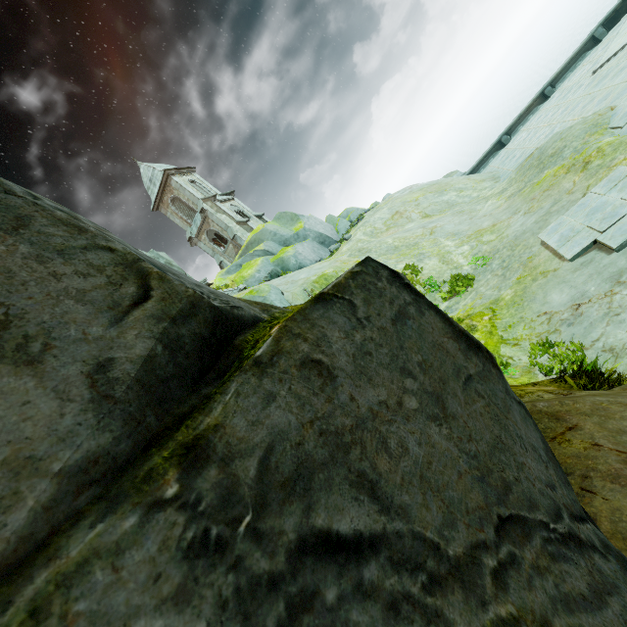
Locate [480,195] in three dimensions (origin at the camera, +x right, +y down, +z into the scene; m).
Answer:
(10.41, -7.35, 19.53)

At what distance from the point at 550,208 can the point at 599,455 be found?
11.0m

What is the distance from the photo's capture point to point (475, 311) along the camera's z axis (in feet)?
30.9

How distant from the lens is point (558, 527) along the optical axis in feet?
4.17

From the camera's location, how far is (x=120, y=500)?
693mm

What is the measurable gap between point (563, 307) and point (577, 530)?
7220 mm

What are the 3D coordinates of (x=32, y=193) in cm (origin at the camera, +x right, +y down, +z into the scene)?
(-115, -49, 128)

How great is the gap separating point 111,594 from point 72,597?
6 centimetres

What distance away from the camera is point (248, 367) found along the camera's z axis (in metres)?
1.05

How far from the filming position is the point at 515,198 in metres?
13.7

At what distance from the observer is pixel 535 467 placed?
146 centimetres

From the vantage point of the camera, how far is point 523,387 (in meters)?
4.73

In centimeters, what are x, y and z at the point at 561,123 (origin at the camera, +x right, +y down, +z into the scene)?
(1337, -1020, 1688)

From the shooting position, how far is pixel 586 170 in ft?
32.7

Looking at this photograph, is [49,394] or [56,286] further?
[56,286]

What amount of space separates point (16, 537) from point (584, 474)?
9.62 feet

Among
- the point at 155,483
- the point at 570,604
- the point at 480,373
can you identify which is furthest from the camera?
the point at 480,373

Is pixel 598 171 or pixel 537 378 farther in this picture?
pixel 598 171

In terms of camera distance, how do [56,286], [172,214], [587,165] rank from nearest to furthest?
1. [56,286]
2. [587,165]
3. [172,214]

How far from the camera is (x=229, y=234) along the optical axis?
3684cm

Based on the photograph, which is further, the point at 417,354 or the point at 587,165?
the point at 587,165

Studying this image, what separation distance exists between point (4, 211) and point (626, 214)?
996 cm

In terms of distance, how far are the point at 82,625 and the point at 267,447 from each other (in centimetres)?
47
